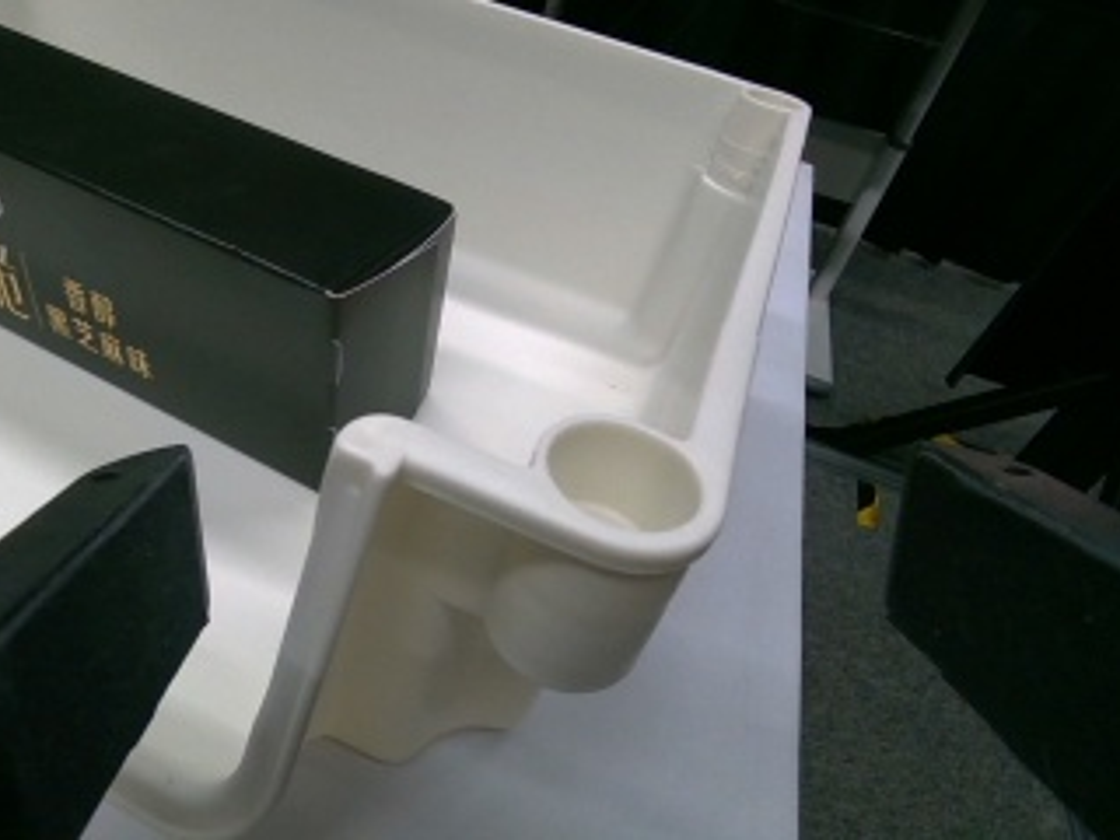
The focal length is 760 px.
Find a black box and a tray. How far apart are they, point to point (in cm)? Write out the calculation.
Black box: pixel (204, 257), depth ~ 14.4 cm
Tray: pixel (446, 586), depth ~ 8.5 cm
Gap in the image plane ~ 6.9 cm
Depth gap = 14.4 - 8.5 = 5.9 cm
Distance = sqrt(gap in the image plane**2 + depth gap**2) = sqrt(6.9**2 + 5.9**2) = 9.1 cm
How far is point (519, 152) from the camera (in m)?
0.241
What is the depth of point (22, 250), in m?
0.171
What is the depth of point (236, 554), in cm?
15.8
